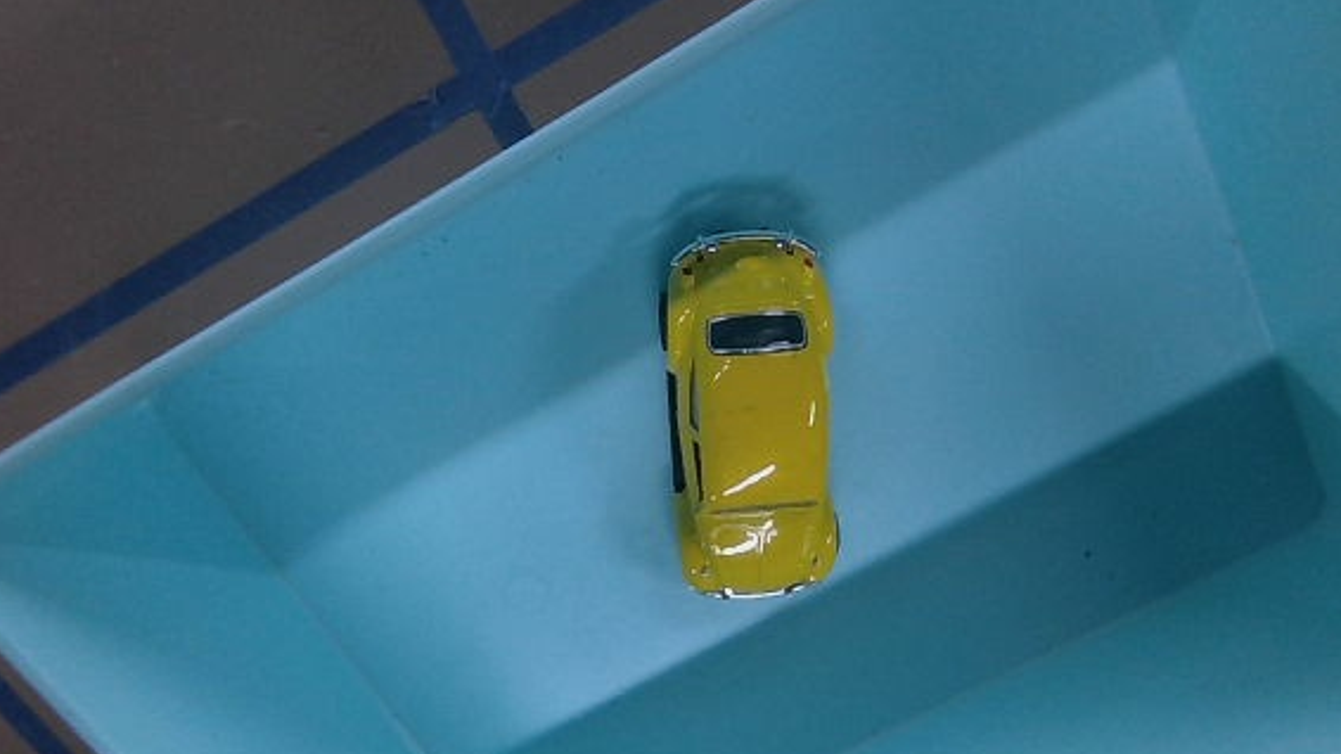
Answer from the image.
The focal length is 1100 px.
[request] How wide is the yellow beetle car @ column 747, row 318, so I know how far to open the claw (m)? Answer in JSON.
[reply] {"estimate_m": 0.044}
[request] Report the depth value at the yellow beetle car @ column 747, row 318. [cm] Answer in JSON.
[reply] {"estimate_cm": 28.8}
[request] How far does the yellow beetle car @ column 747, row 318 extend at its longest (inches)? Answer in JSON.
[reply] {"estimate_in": 4.1}
